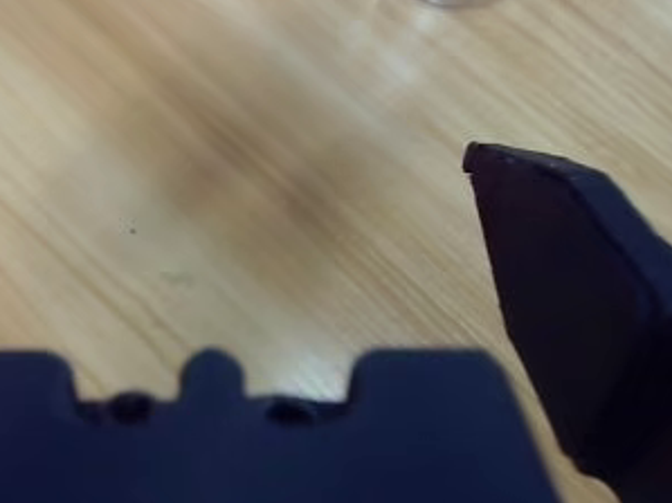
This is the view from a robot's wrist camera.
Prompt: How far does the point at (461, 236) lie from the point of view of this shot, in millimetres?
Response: 297 millimetres

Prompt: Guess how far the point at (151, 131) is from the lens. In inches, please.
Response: 11 inches

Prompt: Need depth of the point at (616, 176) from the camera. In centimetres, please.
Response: 31 centimetres

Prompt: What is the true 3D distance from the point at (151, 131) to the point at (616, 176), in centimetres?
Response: 20 centimetres

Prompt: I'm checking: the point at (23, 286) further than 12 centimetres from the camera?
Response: yes

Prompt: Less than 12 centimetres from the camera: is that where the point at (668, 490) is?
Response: yes

